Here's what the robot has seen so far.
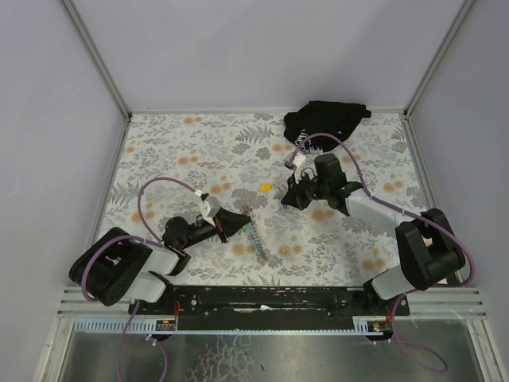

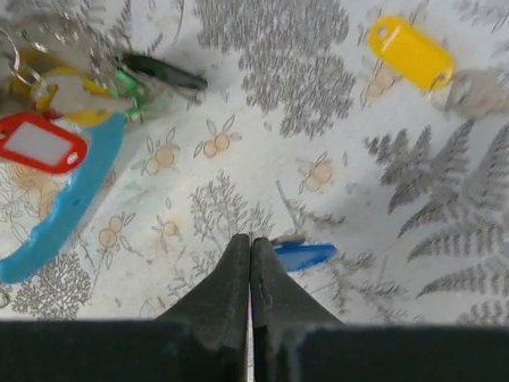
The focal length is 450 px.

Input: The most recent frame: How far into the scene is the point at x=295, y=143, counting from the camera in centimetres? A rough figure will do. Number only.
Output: 24
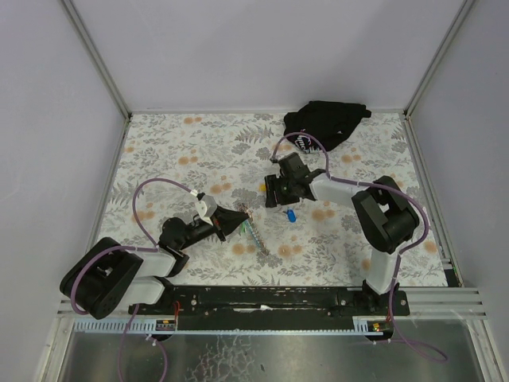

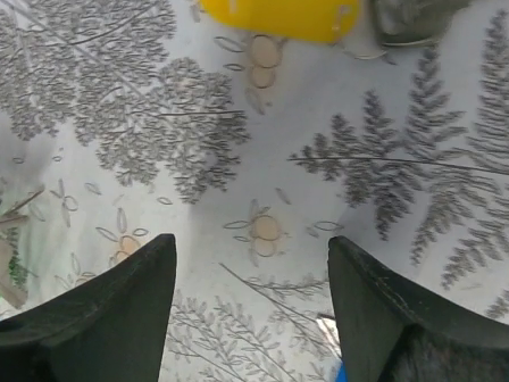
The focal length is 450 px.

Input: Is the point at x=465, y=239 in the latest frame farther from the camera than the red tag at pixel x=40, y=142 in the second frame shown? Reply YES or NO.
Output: NO
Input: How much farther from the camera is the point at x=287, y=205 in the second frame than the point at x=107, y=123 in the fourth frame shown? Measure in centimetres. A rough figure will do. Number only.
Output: 8
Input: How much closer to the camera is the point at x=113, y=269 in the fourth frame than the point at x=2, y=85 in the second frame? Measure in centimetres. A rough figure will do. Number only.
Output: 5
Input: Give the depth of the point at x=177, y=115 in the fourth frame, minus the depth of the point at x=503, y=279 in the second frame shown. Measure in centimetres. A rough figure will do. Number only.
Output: -5
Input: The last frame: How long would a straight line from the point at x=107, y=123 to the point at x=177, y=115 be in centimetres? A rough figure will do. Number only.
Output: 3
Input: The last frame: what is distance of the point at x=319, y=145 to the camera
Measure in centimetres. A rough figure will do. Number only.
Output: 14
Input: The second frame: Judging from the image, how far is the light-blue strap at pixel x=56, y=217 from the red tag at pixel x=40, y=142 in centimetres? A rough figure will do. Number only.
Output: 6
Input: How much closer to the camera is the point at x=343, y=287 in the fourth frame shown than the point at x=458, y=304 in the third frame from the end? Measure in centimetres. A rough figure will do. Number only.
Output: 8
